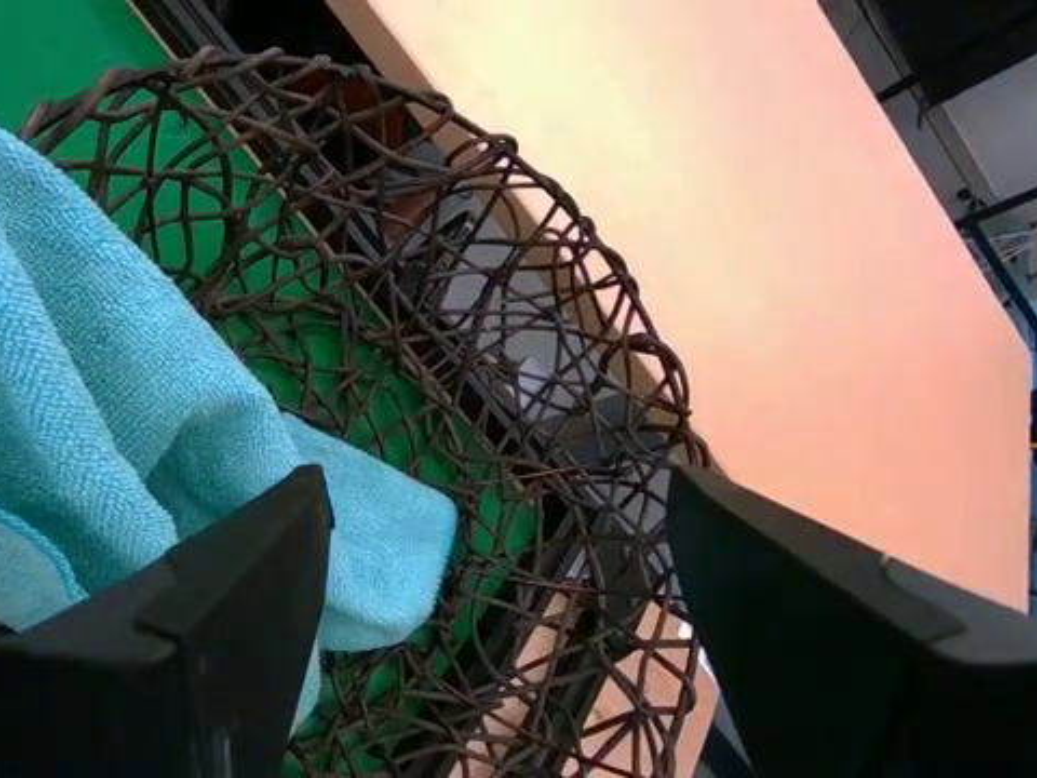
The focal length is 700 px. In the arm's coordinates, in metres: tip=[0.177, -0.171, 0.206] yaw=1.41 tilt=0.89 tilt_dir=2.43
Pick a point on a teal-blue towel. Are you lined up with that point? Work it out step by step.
Teal-blue towel: at (39, 418)
Spot straight below the gripper: (175, 590)
Gap right in the image ~ -0.063 m
Gap up in the image ~ 0.025 m
Image right, in the arm's axes = (cos(yaw), sin(yaw)) = (cos(1.41), sin(1.41)) = (0.160, 0.987)
Image up, in the arm's axes = (-sin(yaw), cos(yaw)) = (-0.987, 0.160)
Move = gap right * image right + gap up * image up = -0.063 * (0.160, 0.987) + 0.025 * (-0.987, 0.160) = (-0.035, -0.058) m
Goal = tip + move = (0.177, -0.171) + (-0.035, -0.058) = (0.142, -0.229) m
Distance to move = sqrt((-0.035)**2 + (-0.058)**2) = 0.068 m
Lined up (within 0.02 m)? 0.068 >= 0.02, so no
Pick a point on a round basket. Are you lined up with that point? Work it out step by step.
Round basket: at (405, 279)
Spot straight below the gripper: (175, 590)
Gap right in the image ~ 0.090 m
Gap up in the image ~ 0.157 m
Image right, in the arm's axes = (cos(yaw), sin(yaw)) = (cos(1.41), sin(1.41)) = (0.160, 0.987)
Image up, in the arm's axes = (-sin(yaw), cos(yaw)) = (-0.987, 0.160)
Move = gap right * image right + gap up * image up = 0.090 * (0.160, 0.987) + 0.157 * (-0.987, 0.160) = (-0.141, 0.114) m
Goal = tip + move = (0.177, -0.171) + (-0.141, 0.114) = (0.036, -0.057) m
Distance to move = sqrt((-0.141)**2 + 0.114**2) = 0.181 m
Lined up (within 0.02 m)? 0.181 >= 0.02, so no
